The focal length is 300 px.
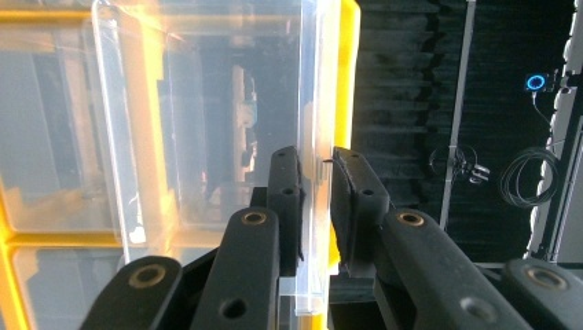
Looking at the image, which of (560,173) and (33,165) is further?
(560,173)

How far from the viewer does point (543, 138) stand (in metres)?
2.014

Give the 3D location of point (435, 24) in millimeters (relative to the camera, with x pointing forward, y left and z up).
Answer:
(1974, -959, 935)

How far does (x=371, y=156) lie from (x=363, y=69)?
0.593 metres

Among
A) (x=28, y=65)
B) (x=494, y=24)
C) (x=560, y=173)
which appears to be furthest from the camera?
(x=494, y=24)

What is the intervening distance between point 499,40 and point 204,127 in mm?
2412

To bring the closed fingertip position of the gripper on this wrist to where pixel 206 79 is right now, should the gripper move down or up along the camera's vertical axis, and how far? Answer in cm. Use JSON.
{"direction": "up", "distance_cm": 5.4}

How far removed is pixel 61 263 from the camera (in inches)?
7.08

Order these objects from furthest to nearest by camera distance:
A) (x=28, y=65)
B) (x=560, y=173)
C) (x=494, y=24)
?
1. (x=494, y=24)
2. (x=560, y=173)
3. (x=28, y=65)

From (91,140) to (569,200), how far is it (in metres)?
1.603

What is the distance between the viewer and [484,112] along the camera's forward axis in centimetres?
199.1

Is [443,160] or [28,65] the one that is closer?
[28,65]

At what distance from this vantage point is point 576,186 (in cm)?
118.0

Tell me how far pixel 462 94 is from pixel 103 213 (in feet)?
7.433

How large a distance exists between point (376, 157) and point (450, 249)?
2.110 m

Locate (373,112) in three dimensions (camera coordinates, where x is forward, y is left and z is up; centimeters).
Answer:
(204.9, -56.5, 36.1)

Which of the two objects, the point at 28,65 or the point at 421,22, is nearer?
the point at 28,65

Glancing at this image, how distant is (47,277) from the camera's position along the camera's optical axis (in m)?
0.181

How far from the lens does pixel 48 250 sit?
0.178 metres

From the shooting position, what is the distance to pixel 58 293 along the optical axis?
0.184 m

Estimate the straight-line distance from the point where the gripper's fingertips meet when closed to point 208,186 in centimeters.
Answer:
9.0

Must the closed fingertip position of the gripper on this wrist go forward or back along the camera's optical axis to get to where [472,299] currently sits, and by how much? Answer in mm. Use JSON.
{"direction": "back", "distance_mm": 64}

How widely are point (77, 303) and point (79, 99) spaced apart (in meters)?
0.127

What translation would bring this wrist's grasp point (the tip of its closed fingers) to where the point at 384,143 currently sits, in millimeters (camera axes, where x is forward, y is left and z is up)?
(1965, -640, 152)

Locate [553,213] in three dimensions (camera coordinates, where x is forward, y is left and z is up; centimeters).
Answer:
(122.5, -108.4, -20.3)

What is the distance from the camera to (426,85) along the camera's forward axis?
2.010 metres

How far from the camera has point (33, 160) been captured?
0.166 metres
